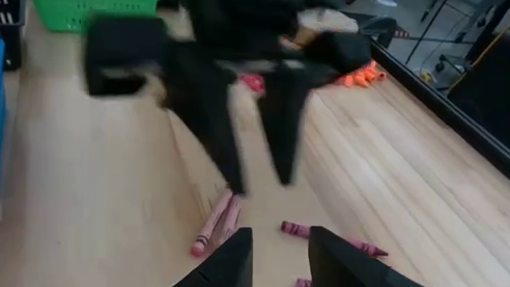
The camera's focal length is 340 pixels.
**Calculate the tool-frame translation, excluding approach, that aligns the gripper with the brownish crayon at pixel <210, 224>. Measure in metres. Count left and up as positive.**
[0.045, -0.069]

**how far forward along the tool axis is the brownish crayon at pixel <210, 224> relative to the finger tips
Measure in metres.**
0.139

